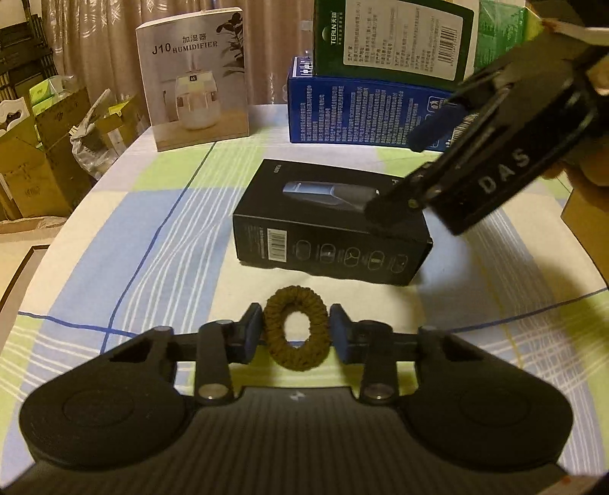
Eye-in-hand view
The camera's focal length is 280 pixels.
Operator: What distance is the table near (95, 236) from the camera at? No need to be exact. Don't use digits.
Robot: twenty-three centimetres
Operator: What distance is point (168, 185) from the camera at? No need to be exact. Don't use digits.
Robot: twenty-nine centimetres
Operator: What distance is the white humidifier box near (196, 76) from the camera at? No need to be exact. Don't use digits.
Robot: twenty-nine centimetres
Operator: What distance is the green box near (392, 36) from the camera at? No need to be exact. Don't use digits.
Robot: twenty-six centimetres
Operator: What distance is the dark olive hair scrunchie near (296, 334) from the camera at? No need to be exact. Don't use digits.
Robot: sixteen centimetres
Operator: What distance is the blue box near (365, 110) from the camera at? No need to be exact. Don't use digits.
Robot: thirty-two centimetres
Operator: What's the range from the camera to the black FLYCO shaver box near (330, 223)? No need to be exact. Don't use digits.
Robot: seventeen centimetres
Operator: How far is point (125, 25) from where the picture was taken? No need to be exact. Don't use digits.
Robot: eighty-seven centimetres
